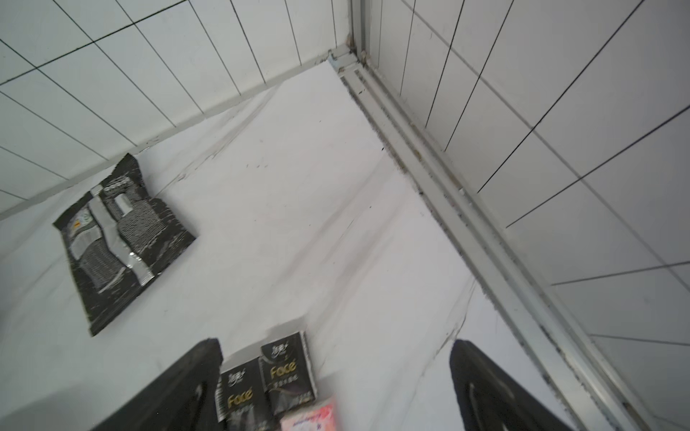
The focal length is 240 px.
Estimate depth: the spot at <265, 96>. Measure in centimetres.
about 43.2cm
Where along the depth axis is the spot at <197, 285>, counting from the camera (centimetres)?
about 31.8cm
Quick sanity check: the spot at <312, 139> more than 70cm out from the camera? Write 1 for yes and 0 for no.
0
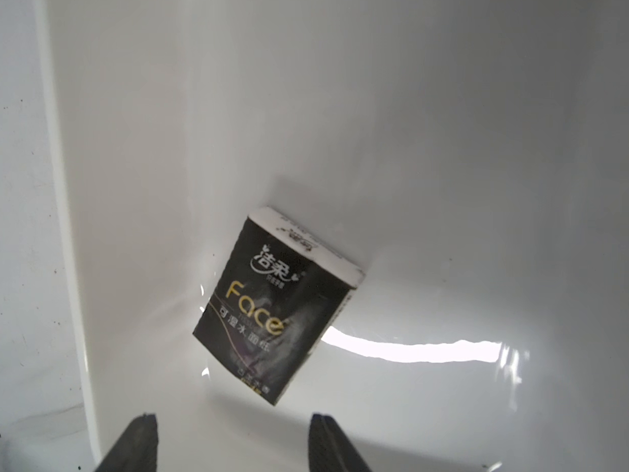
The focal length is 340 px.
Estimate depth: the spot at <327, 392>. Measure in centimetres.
about 15.9cm
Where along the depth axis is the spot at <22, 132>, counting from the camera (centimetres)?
about 17.5cm
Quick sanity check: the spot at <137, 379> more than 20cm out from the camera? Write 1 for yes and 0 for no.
0
